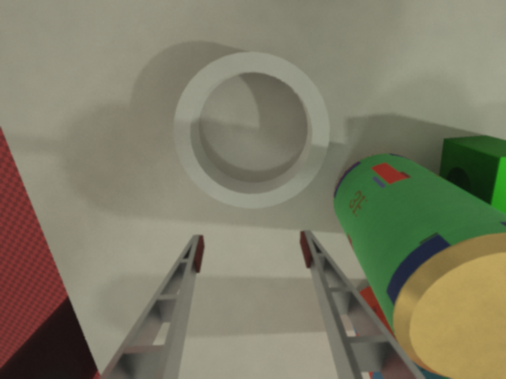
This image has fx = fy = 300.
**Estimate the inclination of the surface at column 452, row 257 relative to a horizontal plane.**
Around 45 deg

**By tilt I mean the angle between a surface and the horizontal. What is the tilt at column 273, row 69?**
Around 0 deg

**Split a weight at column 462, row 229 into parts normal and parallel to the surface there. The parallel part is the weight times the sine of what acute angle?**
Around 90 deg

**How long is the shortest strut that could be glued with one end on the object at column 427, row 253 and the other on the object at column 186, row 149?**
Around 2.2 cm

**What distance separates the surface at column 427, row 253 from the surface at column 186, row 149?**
Around 14.3 cm

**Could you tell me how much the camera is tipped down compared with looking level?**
Around 70 deg

